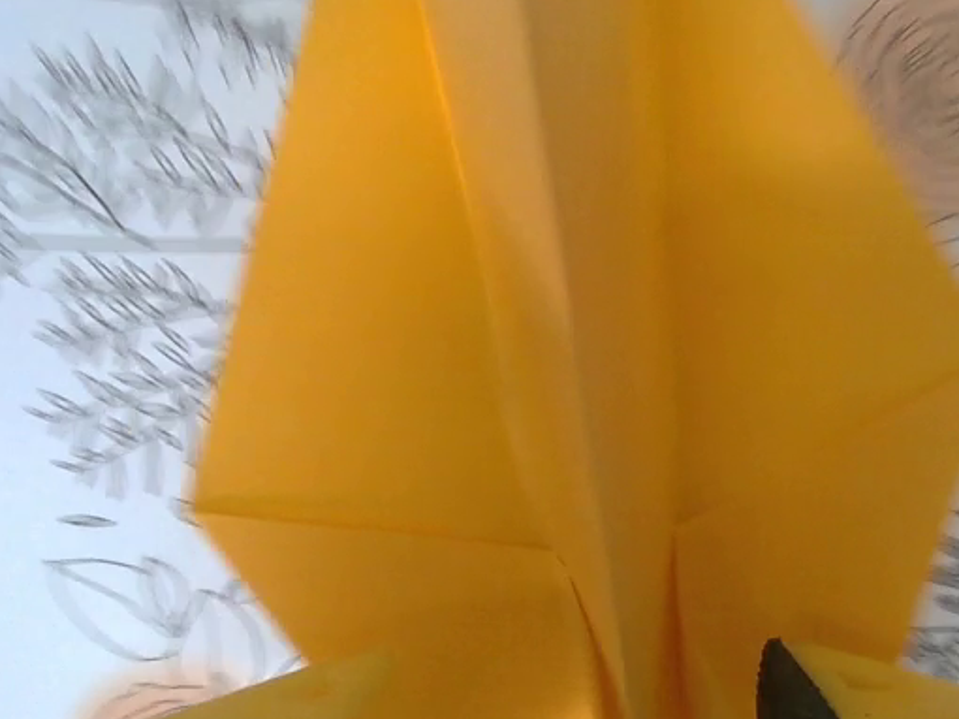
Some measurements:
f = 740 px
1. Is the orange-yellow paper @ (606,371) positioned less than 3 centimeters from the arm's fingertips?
Nope
